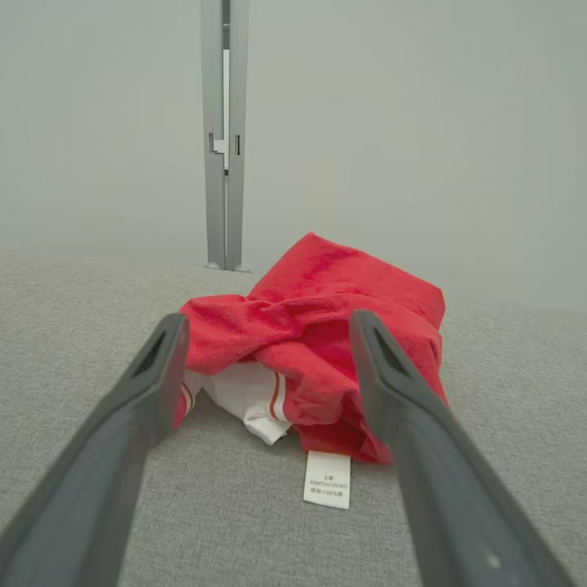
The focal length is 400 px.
How much jaw opening does the label require?
A) 2.1 inches
B) 1.0 inches
C) 1.5 inches
D) 3.0 inches
=> B
Say the depth of the label.
A) 6.6 inches
B) 13.3 inches
C) 9.4 inches
D) 18.9 inches
=> C
How far off is the garment from whoever took this picture?
A) 2.3 inches
B) 1.1 inches
C) 9.9 inches
D) 4.8 inches
=> C
